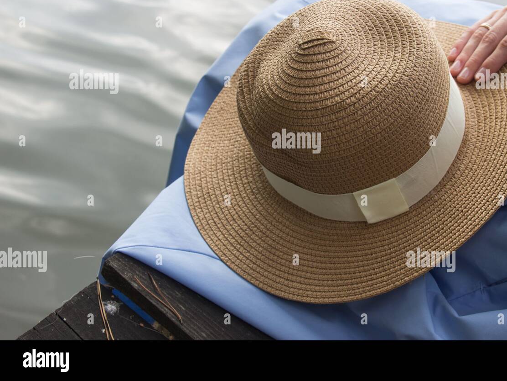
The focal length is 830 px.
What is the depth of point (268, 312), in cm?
72.1
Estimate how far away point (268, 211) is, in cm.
78.9
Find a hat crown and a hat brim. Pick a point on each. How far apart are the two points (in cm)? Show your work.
Hat crown: at (345, 92), depth: about 69.8 cm
Hat brim: at (359, 244), depth: about 74.4 cm
Gap across the image: about 13.2 cm
Depth gap = 74.4 - 69.8 = 4.6 cm
Straight-line distance = sqrt(gap across the image^2 + depth gap^2) = sqrt(13.2^2 + 4.6^2) = 14.0 cm
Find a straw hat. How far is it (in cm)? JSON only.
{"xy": [357, 152], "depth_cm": 70.2}
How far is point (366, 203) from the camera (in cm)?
73.3
